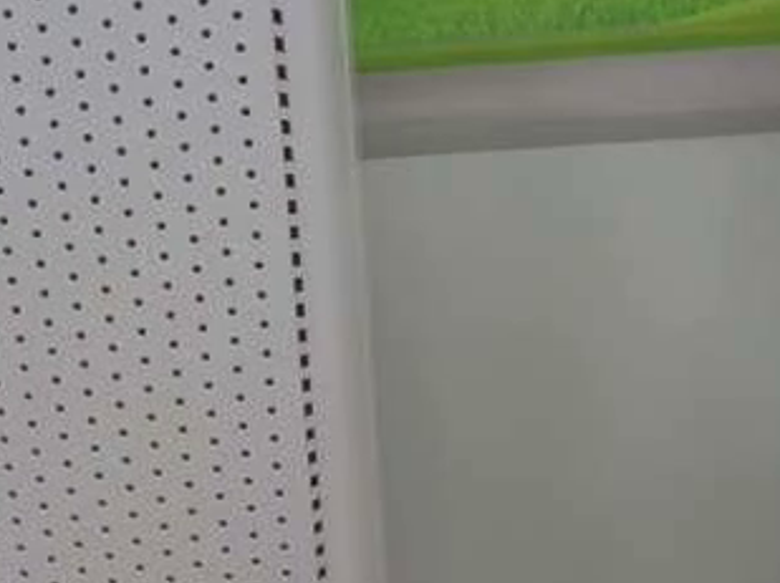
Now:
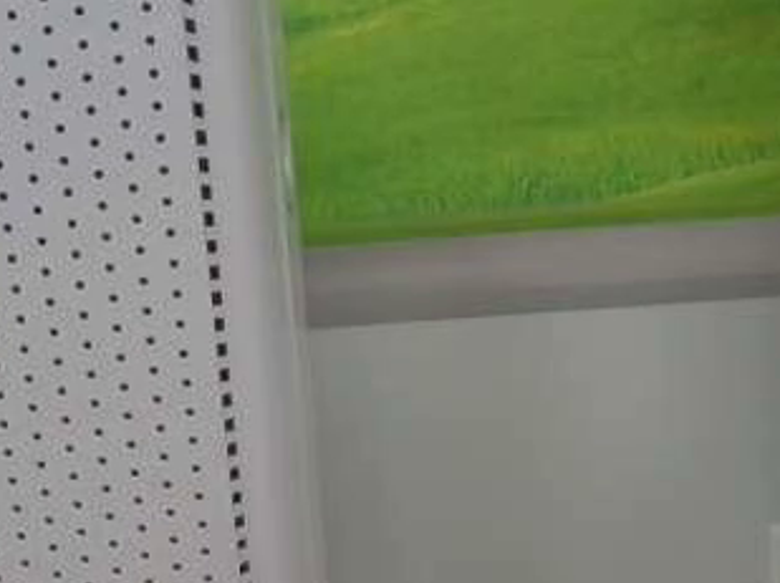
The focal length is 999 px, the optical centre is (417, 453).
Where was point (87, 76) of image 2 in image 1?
out of view
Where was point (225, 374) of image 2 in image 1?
[279, 48]
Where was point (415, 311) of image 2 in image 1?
[463, 142]
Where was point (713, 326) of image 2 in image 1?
[772, 160]
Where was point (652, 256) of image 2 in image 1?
[709, 84]
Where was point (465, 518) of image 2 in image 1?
[513, 362]
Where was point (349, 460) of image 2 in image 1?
[394, 299]
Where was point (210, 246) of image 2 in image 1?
out of view
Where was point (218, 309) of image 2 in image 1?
out of view
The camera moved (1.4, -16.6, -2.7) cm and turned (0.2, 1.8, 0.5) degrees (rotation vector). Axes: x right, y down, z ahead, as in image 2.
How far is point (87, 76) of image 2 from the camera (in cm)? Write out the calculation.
Same point in image 1: out of view, so can't triangulate
Estimated depth ≈ 49.7 cm
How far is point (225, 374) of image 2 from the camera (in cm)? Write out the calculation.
Same point in image 1: (279, 48)
Lens distortion: small
Corrected for the turn = (279, 48) rotated by (-0.2, -1.8, -0.5) degrees = (244, 51)
Parallax in y = 51 - 374 = -323 px
Pixels from centre = 51 - 453 = -402 px
Depth = (focal length × move down - pixels from centre × move ahead) / parallax = (999 × (-16.6) - (-402) × (-2.7)) / (-323) = (-16583.4 - 1085.4) / (-323) = -17668.8 / (-323) = 54.7 cm
